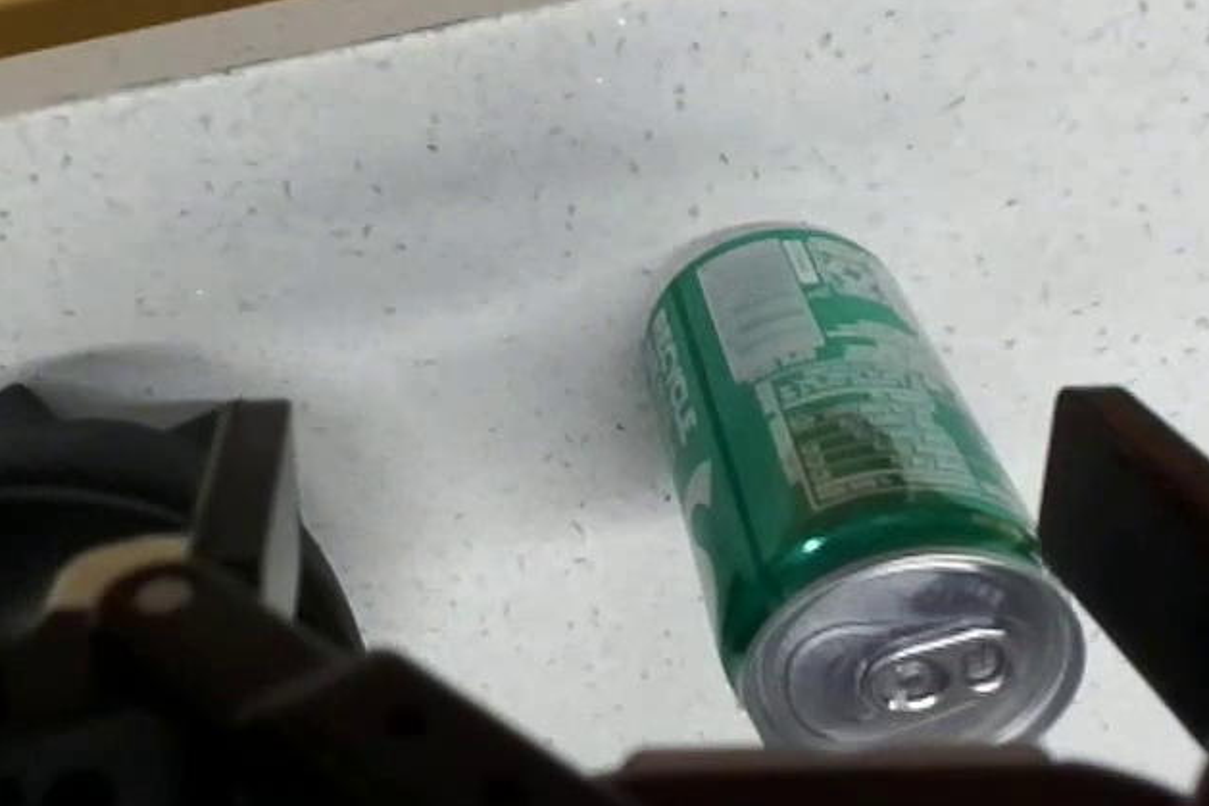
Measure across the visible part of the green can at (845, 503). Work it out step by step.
Physical size ≈ 5.3 cm
Edges: (701, 574), (985, 436)
Size in pixels = √((985 − 701)² + (574 − 436)²) = 316 px
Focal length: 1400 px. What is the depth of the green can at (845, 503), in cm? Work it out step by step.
Distance from the camera = focal length × physical size / size in pixels = 1400 × 5.3 / 316 = 23.5 cm
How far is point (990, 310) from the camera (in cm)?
31.0
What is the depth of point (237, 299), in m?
0.31
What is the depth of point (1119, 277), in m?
0.30
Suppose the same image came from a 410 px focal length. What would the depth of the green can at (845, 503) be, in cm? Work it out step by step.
Distance from the camera = focal length × physical size / size in pixels = 410 × 5.3 / 316 = 6.9 cm
